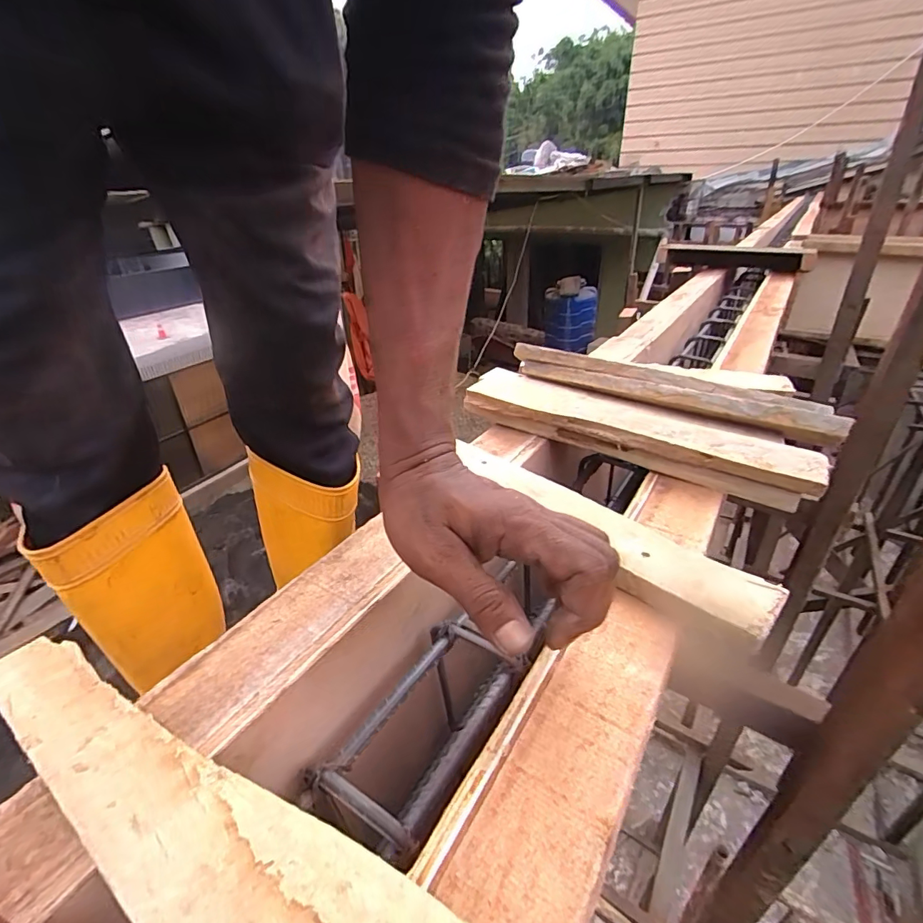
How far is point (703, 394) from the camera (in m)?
0.518
